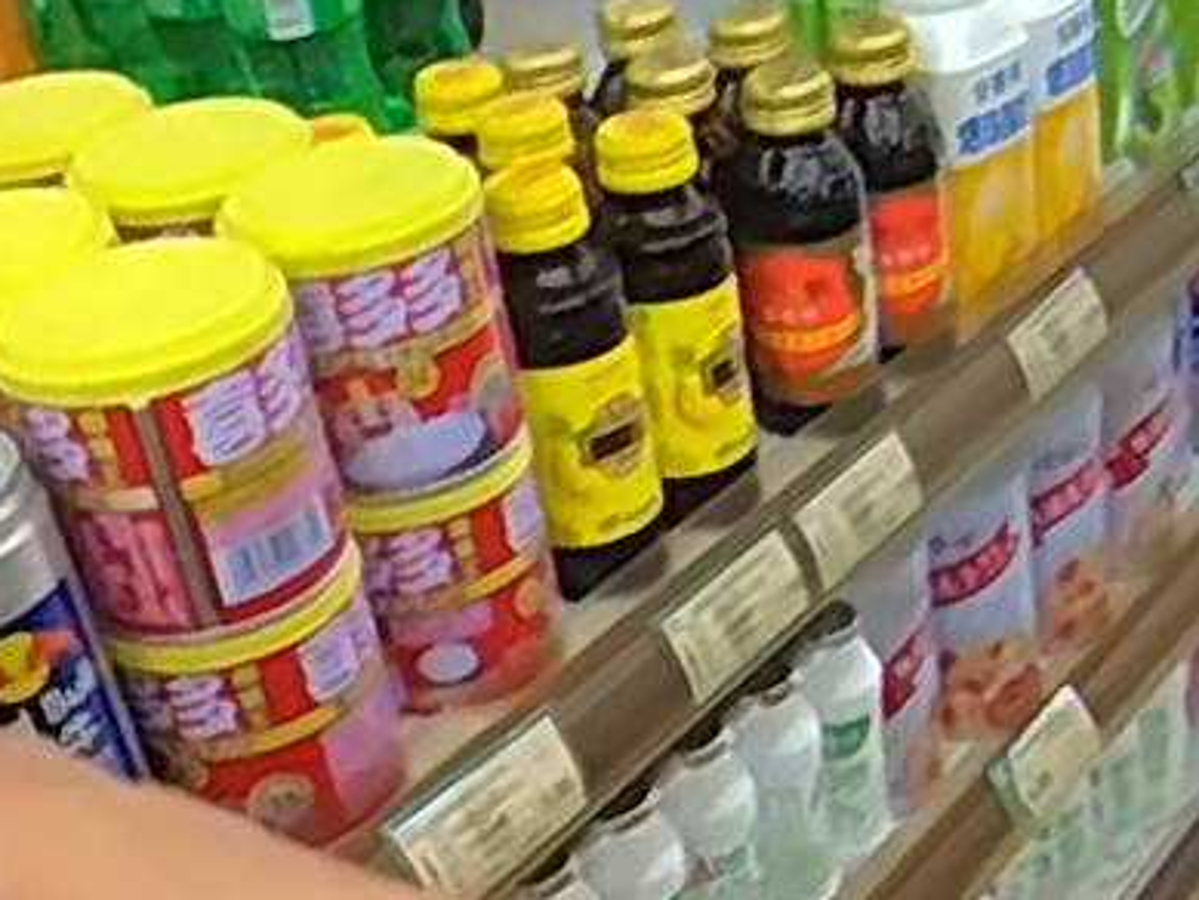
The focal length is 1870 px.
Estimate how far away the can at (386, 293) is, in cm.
48.4
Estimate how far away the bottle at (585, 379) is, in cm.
54.1
